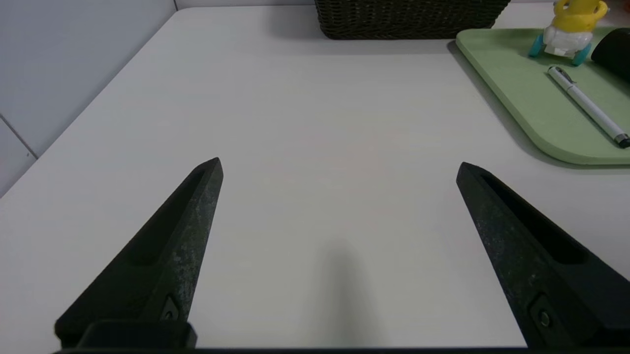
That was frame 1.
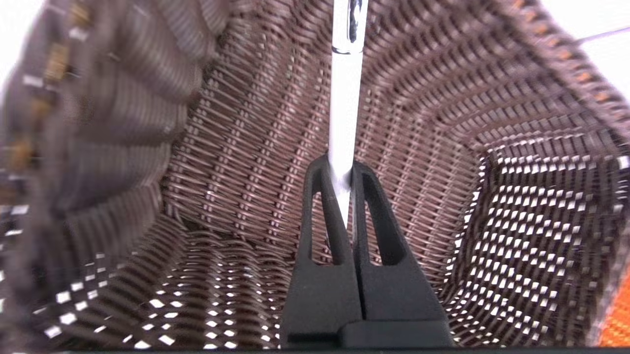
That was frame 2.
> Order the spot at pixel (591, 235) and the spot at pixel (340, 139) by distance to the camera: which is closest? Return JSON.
{"value": "spot at pixel (340, 139)"}
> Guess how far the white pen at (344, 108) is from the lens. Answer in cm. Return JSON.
{"value_cm": 9.7}
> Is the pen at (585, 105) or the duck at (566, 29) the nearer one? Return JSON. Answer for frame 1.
{"value": "pen"}
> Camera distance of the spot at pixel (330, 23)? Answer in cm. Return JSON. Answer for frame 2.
{"value_cm": 18.0}
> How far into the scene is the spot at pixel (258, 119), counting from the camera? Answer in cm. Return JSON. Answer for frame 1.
{"value_cm": 30.8}
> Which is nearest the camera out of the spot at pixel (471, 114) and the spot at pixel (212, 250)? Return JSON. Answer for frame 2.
{"value": "spot at pixel (212, 250)"}
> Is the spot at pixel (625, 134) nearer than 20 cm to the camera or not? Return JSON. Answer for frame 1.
{"value": false}
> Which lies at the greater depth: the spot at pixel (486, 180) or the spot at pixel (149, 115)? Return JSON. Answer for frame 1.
{"value": "spot at pixel (149, 115)"}
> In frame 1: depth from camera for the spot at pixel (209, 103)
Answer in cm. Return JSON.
{"value_cm": 33.2}
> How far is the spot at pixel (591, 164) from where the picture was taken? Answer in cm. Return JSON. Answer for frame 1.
{"value_cm": 25.4}
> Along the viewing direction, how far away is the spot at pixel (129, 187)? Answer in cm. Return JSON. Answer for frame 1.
{"value_cm": 24.5}
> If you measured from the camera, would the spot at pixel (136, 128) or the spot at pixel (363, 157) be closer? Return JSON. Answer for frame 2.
{"value": "spot at pixel (136, 128)"}
